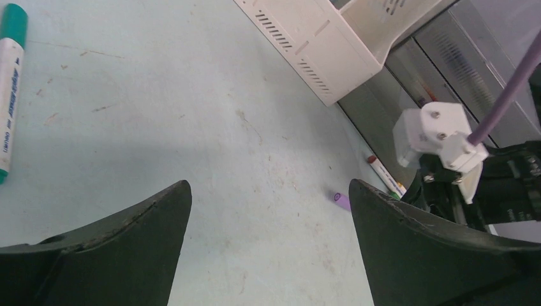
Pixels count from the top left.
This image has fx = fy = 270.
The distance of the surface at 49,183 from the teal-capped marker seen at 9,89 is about 6.0 cm.
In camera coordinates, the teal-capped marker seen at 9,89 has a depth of 16.0 cm.
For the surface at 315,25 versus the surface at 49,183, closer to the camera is the surface at 49,183.
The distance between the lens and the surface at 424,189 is 22.5 cm.
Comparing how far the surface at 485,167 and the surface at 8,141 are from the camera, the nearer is the surface at 8,141.
